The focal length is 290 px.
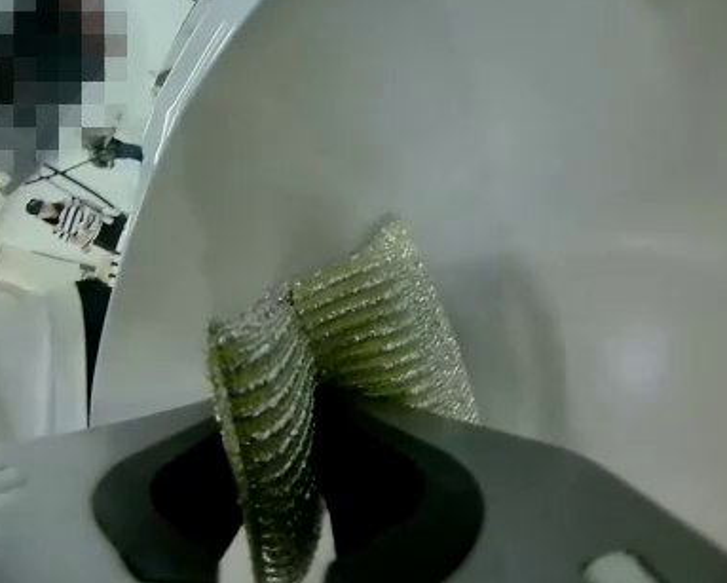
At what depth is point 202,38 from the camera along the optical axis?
16.1cm

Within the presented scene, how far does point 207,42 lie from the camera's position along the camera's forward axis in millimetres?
159

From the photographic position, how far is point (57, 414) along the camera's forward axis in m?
0.145

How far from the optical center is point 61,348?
6.39 inches

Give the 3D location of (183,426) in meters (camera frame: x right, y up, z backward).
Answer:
(-0.050, -0.042, -0.070)

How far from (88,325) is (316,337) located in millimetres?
251

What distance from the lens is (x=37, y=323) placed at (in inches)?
6.02

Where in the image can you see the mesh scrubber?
(350, 325)

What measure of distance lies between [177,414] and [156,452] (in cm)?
2.0

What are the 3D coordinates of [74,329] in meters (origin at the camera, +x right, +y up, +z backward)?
(-0.252, -0.046, -0.176)

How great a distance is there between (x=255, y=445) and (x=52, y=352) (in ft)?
0.797

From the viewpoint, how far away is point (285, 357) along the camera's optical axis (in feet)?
0.295

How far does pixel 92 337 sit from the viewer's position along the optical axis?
188mm

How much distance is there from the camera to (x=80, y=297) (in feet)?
0.653
